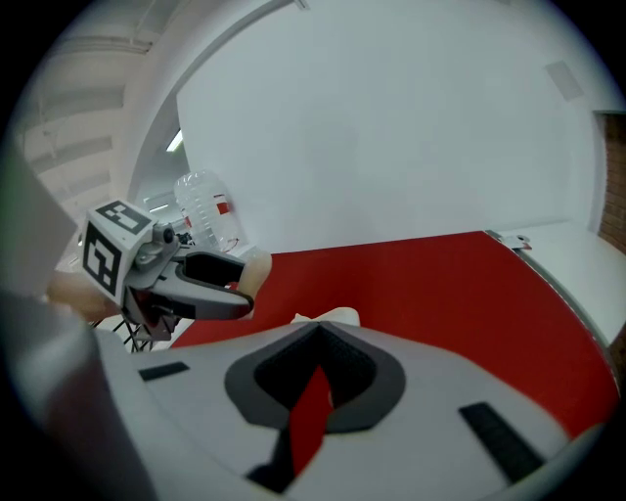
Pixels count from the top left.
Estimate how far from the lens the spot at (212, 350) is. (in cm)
Close to 5.5 centimetres.
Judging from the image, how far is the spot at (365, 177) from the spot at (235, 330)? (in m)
Around 0.698 metres.
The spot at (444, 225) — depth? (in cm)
I'd say 50.7 centimetres.
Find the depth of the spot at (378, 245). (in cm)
Estimated at 61.3 centimetres.
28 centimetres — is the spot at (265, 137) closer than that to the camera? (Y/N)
N
